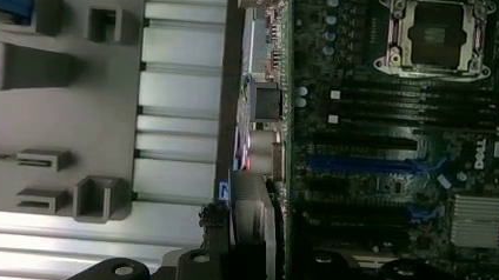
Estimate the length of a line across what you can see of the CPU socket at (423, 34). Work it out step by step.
True size ≈ 8.3 cm
Opposite edges: (388, 32), (483, 39)
Size in the image = √((483 - 388)² + (39 - 32)²) = 95 px
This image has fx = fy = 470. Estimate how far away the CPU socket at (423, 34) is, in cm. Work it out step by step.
Depth = focal length × true size / size in the image = 470 × 8.3 / 95 = 41.1 cm
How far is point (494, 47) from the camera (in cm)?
39.9
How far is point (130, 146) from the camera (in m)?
0.42
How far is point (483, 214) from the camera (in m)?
0.40
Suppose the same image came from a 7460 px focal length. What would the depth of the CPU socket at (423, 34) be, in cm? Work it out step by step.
Depth = focal length × true size / size in the image = 7460 × 8.3 / 95 = 651.8 cm
